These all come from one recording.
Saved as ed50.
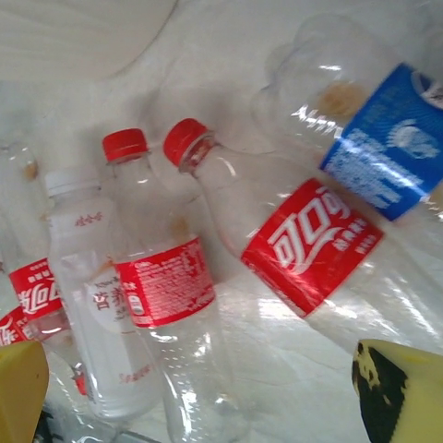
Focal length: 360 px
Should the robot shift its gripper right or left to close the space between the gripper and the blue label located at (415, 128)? right
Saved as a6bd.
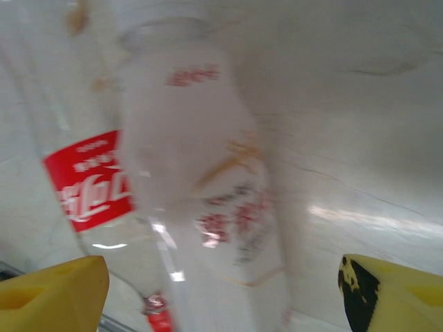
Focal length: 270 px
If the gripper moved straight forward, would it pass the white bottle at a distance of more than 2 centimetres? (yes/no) yes
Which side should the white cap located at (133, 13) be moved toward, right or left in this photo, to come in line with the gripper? right
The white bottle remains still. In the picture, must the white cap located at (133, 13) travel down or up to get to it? down
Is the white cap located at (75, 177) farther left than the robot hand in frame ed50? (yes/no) yes
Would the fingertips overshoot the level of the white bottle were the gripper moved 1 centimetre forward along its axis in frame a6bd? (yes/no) no
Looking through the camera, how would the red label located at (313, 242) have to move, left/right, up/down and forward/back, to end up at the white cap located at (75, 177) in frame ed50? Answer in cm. left 14.5, up 4.3, forward 10.8
